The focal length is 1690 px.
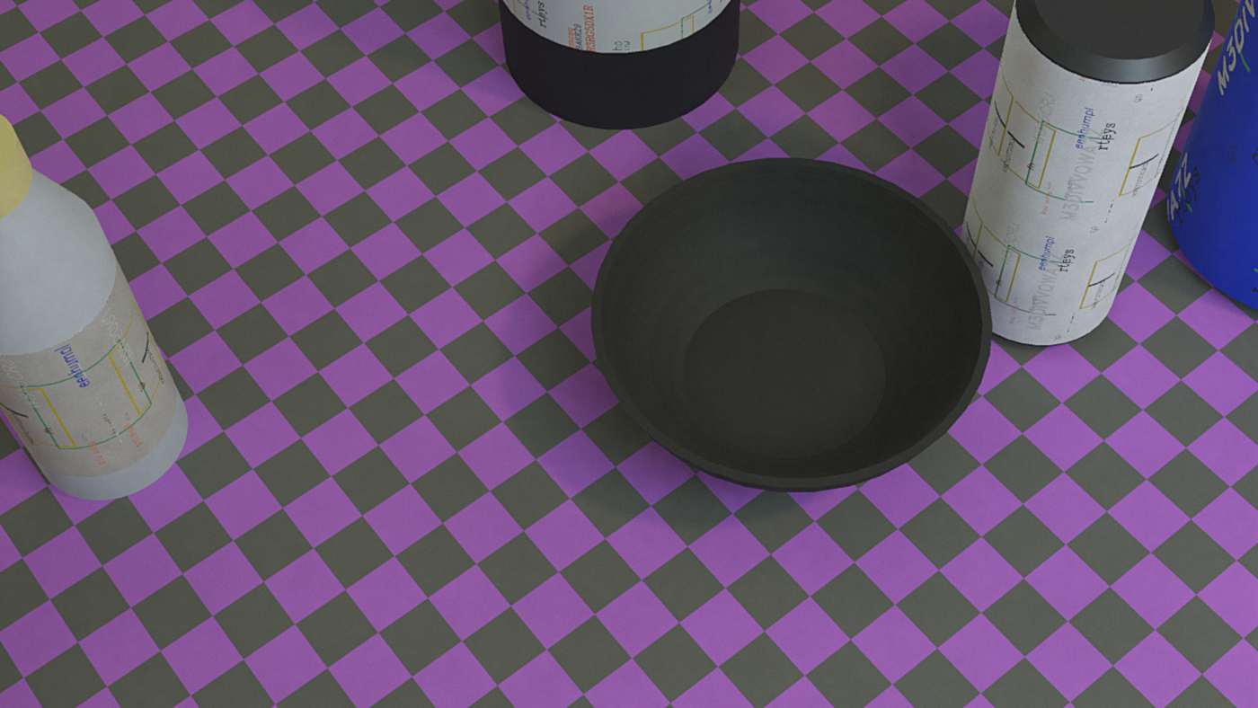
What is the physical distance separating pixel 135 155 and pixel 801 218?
0.791 ft

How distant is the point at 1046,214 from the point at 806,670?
0.495 ft

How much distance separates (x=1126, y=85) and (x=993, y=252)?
0.295 ft

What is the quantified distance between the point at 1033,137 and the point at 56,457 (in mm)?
303

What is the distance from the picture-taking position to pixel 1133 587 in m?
0.51

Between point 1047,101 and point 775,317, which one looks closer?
point 1047,101

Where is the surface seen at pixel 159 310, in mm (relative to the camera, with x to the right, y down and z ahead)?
(-158, -15, 569)

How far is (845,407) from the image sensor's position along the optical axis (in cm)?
53.7

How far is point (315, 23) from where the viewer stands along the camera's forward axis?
64.1cm

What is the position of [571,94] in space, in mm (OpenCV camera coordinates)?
(-21, -92, 598)

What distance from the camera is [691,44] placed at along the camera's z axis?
0.58 metres

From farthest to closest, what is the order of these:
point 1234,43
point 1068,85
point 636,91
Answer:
1. point 636,91
2. point 1234,43
3. point 1068,85

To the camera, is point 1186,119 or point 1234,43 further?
point 1186,119

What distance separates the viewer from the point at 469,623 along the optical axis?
1.654 feet

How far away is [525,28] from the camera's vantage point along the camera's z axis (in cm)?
58.4

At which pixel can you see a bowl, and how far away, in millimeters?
(791,323), 555 millimeters

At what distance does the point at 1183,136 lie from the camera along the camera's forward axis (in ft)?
1.97

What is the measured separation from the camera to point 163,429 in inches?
20.58
